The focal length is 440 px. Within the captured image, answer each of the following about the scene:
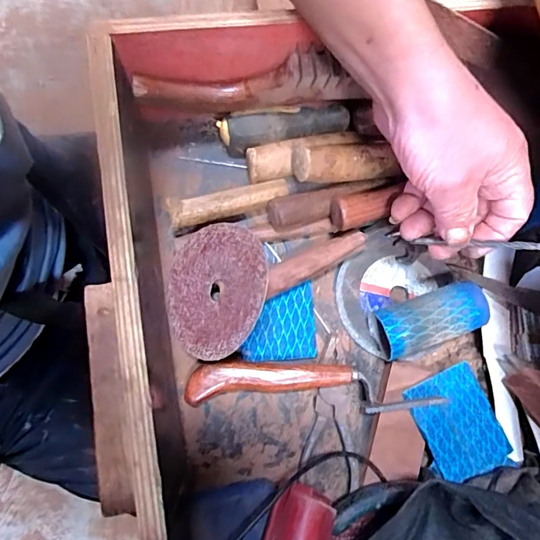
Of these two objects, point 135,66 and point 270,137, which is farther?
point 270,137

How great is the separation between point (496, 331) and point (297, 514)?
8.50 inches

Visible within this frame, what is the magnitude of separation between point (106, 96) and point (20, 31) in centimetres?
86.5

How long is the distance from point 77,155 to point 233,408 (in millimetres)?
388

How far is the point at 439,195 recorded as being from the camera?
10.39 inches

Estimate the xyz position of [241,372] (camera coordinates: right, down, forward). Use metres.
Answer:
(-0.020, 0.075, 0.321)

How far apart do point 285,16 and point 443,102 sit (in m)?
0.116

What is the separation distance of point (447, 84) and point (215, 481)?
30.0 centimetres

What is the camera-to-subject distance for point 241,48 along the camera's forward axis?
0.969 ft

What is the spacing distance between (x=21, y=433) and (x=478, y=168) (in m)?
0.508

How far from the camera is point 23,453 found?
0.485m

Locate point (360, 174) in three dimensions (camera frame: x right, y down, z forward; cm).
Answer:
(7.1, -7.4, 34.0)

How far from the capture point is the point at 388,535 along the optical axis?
267mm

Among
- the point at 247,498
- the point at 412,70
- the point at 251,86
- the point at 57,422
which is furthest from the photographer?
the point at 57,422

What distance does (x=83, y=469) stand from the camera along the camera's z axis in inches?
19.11

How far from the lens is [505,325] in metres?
0.358

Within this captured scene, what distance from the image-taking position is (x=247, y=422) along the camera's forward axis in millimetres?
331

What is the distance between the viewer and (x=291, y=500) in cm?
27.1

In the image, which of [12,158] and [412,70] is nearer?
[412,70]

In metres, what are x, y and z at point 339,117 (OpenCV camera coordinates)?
(0.058, -0.127, 0.364)

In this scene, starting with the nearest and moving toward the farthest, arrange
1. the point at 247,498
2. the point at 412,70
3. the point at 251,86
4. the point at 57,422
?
the point at 412,70
the point at 247,498
the point at 251,86
the point at 57,422

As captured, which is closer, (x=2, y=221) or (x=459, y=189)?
(x=459, y=189)

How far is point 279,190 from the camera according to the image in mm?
349
